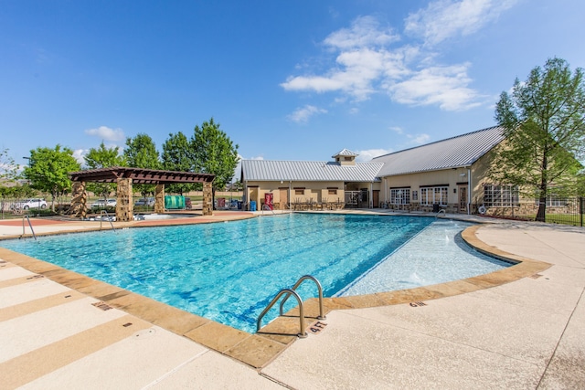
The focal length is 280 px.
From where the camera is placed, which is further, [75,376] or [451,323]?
[451,323]

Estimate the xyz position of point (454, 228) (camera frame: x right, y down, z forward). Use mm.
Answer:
(8537, 1780, 14562)

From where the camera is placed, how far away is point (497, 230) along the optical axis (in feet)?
40.0

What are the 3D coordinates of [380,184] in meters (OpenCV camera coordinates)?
(9.36, -1.16, 29.38)

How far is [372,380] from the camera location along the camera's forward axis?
2.36 m

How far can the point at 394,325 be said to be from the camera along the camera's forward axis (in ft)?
11.1

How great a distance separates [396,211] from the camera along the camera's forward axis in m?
24.5

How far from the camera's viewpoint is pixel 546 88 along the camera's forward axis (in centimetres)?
1556

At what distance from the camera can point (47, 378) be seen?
2482 mm

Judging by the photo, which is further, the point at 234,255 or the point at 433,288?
the point at 234,255

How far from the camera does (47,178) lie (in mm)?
25703

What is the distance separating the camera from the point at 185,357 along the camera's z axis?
278 centimetres

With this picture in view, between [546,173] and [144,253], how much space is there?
21.0m

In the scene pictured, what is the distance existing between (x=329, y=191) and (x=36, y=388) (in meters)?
27.5

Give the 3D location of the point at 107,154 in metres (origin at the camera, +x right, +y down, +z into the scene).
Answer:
(-19.85, -4.31, 29.69)

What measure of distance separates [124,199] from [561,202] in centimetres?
3251

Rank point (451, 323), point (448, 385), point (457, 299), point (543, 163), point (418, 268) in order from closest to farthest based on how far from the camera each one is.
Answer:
point (448, 385) < point (451, 323) < point (457, 299) < point (418, 268) < point (543, 163)

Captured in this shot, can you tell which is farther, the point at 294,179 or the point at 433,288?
the point at 294,179

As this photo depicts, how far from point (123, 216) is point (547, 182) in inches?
1021

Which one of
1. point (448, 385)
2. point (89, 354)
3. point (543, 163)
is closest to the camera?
point (448, 385)

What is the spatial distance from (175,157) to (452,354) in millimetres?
34956

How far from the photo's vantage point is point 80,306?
4184 mm

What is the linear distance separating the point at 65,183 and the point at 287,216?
2240 cm
